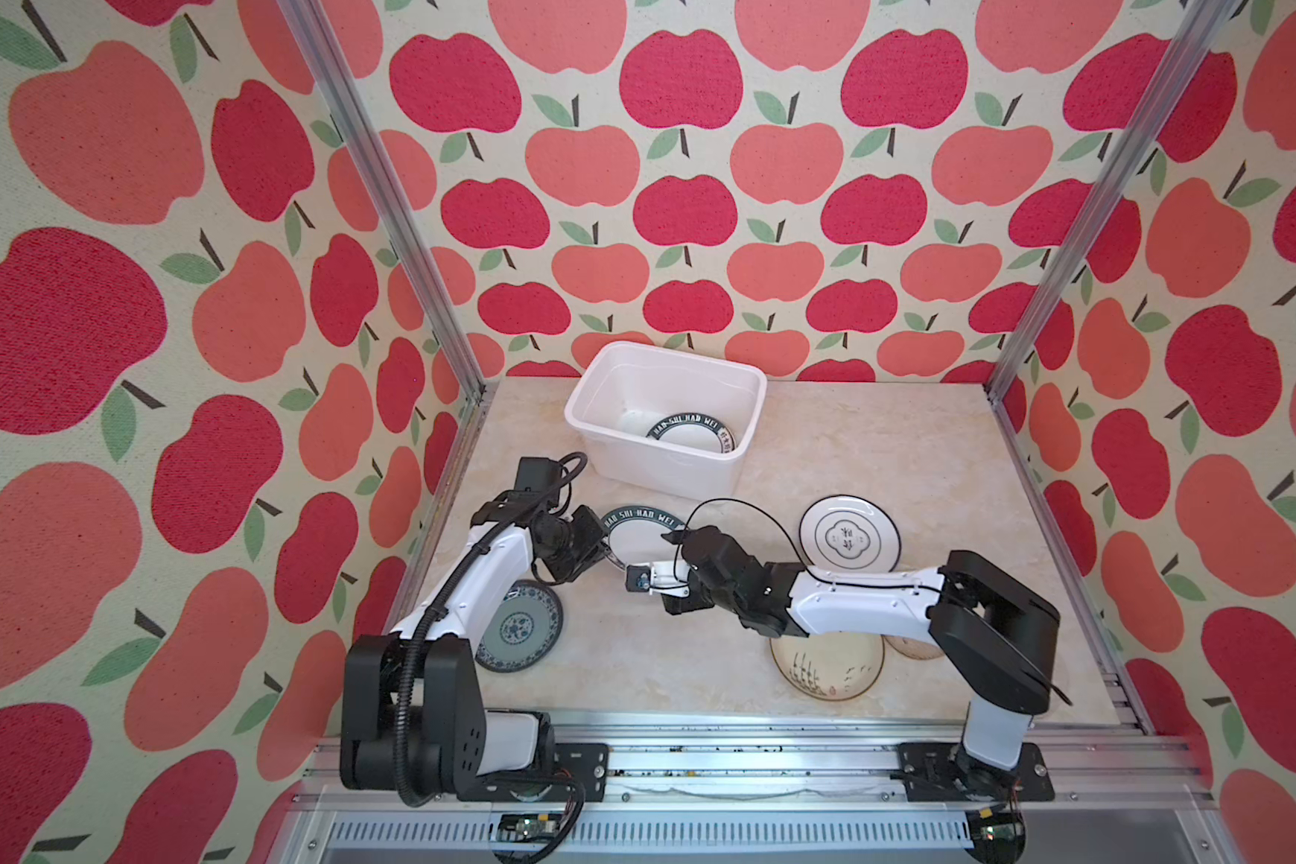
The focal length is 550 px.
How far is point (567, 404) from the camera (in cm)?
96.1
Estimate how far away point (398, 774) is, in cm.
40.3
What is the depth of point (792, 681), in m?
0.81
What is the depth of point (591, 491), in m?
1.06
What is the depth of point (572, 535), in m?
0.76
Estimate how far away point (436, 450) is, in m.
1.07
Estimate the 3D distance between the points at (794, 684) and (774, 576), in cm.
24.3
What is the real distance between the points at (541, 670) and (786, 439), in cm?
62.7
